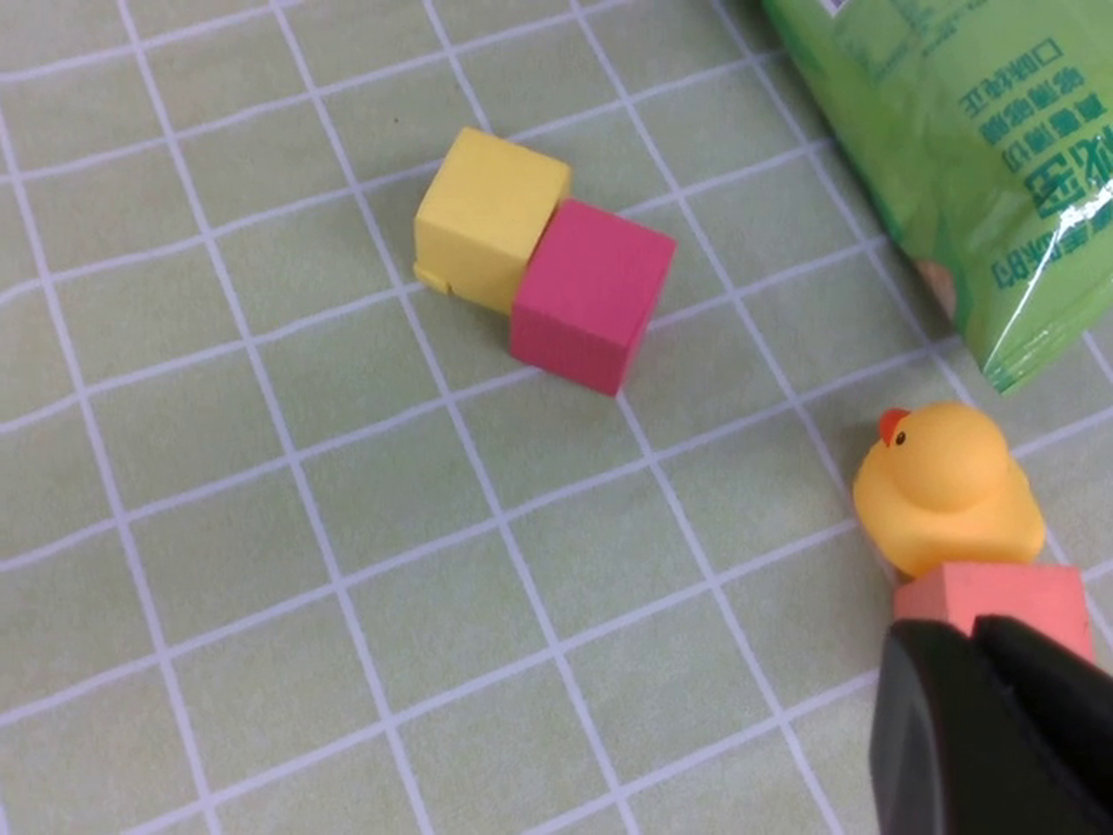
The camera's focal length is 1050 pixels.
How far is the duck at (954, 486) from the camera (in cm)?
28.7
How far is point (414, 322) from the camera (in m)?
0.333
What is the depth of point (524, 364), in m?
0.329
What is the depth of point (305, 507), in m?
0.308
